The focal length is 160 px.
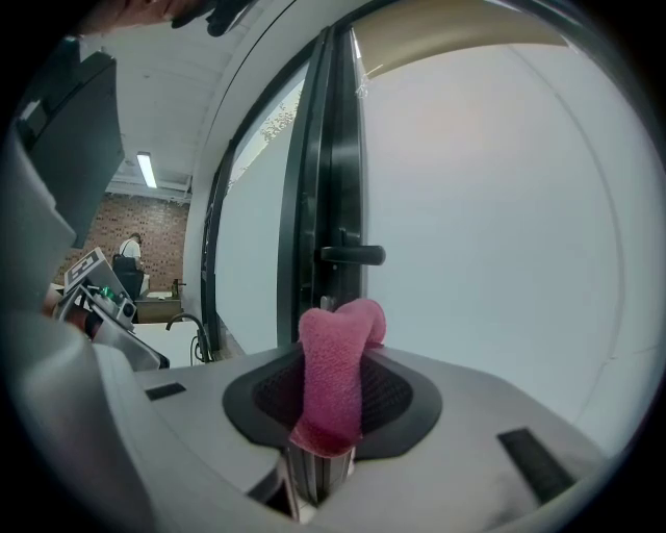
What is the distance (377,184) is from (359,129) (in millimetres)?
147

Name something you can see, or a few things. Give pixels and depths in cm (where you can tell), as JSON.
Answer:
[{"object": "handle", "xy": [352, 254]}, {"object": "cloth", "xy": [334, 380], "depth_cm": 8.6}, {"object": "person", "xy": [129, 250]}]

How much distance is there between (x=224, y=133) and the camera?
116.1 centimetres

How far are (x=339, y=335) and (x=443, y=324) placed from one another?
0.151m

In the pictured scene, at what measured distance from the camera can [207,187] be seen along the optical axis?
5.761 ft

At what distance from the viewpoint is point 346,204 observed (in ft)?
0.885

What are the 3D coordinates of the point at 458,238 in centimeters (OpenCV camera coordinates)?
(14.4, -2.8, 15.6)

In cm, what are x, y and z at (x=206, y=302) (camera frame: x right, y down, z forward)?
(-128.3, 39.2, 128.9)

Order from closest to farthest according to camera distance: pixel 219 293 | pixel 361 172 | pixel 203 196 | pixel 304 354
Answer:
1. pixel 304 354
2. pixel 361 172
3. pixel 219 293
4. pixel 203 196

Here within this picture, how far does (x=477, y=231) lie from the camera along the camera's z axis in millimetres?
142

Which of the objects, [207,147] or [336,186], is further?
[207,147]

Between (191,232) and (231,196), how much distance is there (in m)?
1.306

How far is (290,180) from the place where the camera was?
1.008 feet

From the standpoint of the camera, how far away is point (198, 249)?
69.18 inches

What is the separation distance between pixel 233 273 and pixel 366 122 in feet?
3.119

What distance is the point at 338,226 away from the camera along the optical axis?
0.910 feet

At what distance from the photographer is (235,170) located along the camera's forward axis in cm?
124.9

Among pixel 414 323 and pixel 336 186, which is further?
pixel 336 186
